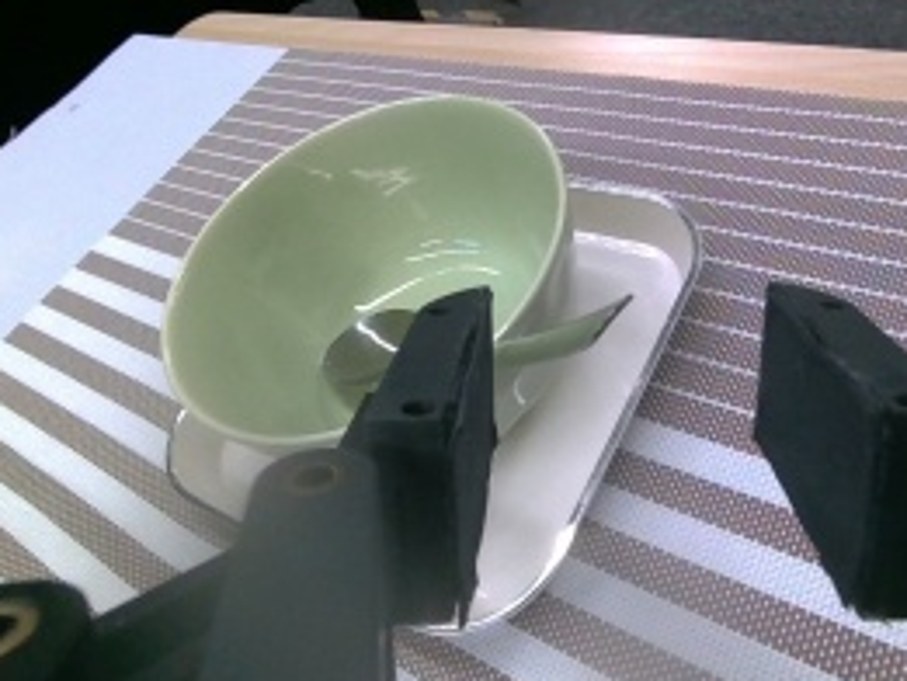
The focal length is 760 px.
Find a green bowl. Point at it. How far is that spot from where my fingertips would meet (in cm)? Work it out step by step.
Where the fingertips would meet: pixel (620, 343), depth ≈ 11.2 cm
Green bowl: pixel (408, 210), depth ≈ 25.8 cm
Forward = object depth - fingertip depth = 25.8 - 11.2 = 14.6 cm
Right of the fingertips ≈ -6.1 cm
Down from the fingertips ≈ -3.7 cm
Straight-line distance = √(forward² + right² + down²) = √(14.6² + (-6.1)² + (-3.7)²) = 16.2 cm
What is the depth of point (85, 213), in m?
0.398
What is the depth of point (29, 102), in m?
1.170
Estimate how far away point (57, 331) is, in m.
0.340
